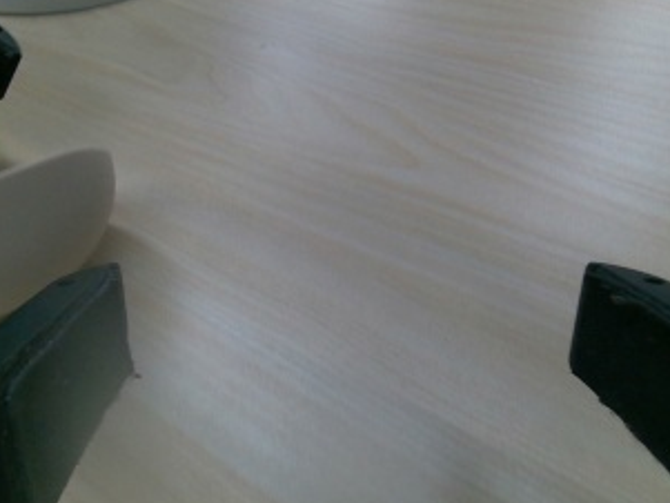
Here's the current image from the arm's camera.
- point (67, 127) camera depth: 211 millimeters.
- point (279, 136) z distance from camera: 208 millimeters.
- point (363, 136)-to-point (136, 47) depth gap: 41 millimeters.
- camera-to-point (470, 161) distance: 199 millimeters.
